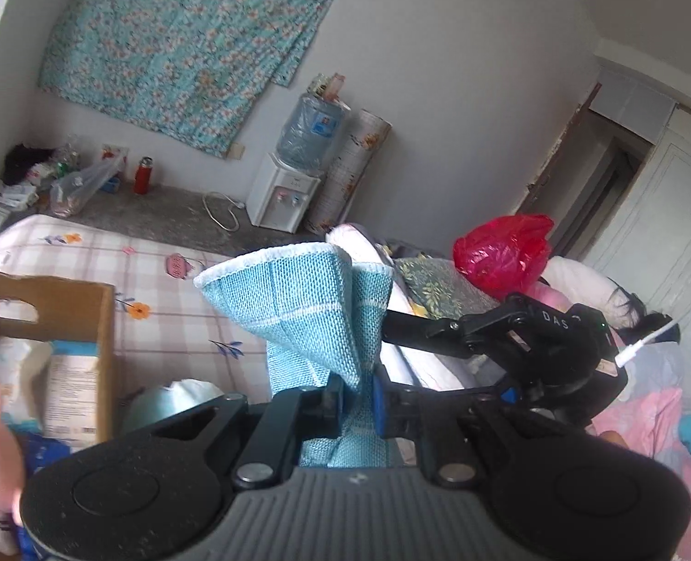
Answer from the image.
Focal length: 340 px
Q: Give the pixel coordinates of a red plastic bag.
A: [501, 255]
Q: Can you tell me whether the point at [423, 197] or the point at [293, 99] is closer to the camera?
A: The point at [293, 99].
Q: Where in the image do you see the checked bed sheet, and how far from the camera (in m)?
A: [170, 301], 0.48 metres
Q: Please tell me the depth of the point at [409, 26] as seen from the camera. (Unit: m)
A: About 1.56 metres.
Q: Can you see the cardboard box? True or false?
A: True.
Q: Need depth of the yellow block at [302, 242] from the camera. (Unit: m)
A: This photo doesn't show any yellow block.
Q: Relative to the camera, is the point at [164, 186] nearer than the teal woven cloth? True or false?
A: False.
